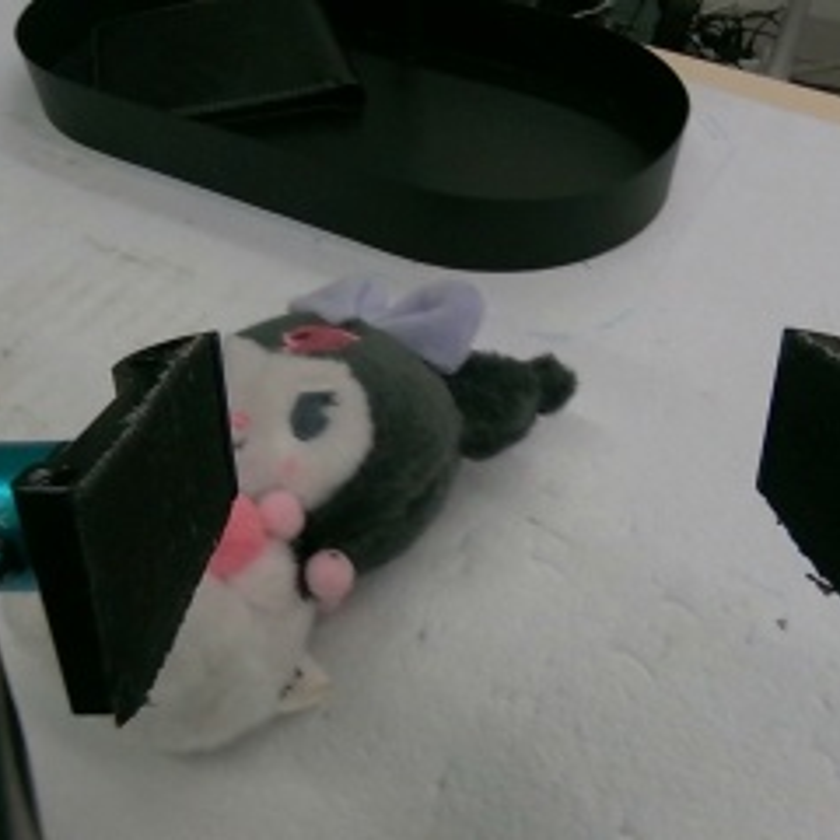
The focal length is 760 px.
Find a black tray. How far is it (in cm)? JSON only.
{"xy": [495, 162], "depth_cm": 31.2}
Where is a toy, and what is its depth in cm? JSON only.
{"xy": [369, 400], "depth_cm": 15.7}
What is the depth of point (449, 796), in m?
0.15
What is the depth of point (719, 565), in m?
0.19
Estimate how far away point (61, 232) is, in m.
0.28
